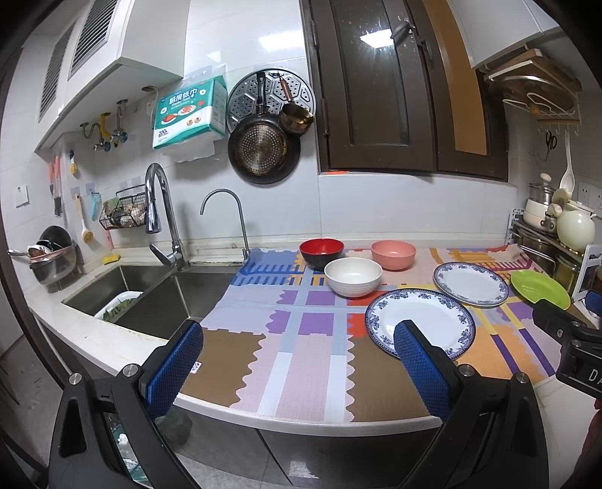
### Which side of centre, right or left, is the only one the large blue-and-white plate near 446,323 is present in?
right

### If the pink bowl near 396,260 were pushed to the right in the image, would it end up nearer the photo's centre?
no

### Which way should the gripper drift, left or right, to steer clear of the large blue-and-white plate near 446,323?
left

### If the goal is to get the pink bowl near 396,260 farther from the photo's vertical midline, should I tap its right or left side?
left

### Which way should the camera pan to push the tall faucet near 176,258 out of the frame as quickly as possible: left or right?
right

